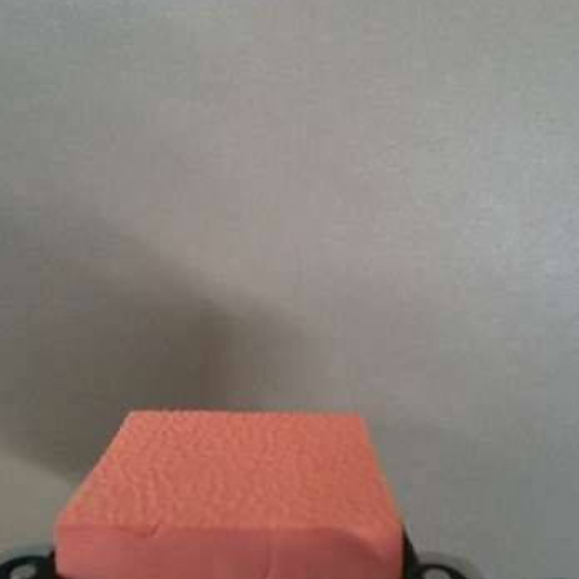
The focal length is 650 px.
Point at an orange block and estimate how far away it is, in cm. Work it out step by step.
Location: (230, 541)
Endpoints: (57, 548), (401, 548)
Span in pixels = 401 - 57 = 344 px
Actual span: about 5.8 cm
Depth = focal length * actual span / span in pixels = 650 * 5.8 / 344 = 11.0 cm
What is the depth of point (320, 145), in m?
0.202
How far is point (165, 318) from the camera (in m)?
0.216
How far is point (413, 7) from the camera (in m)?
0.192
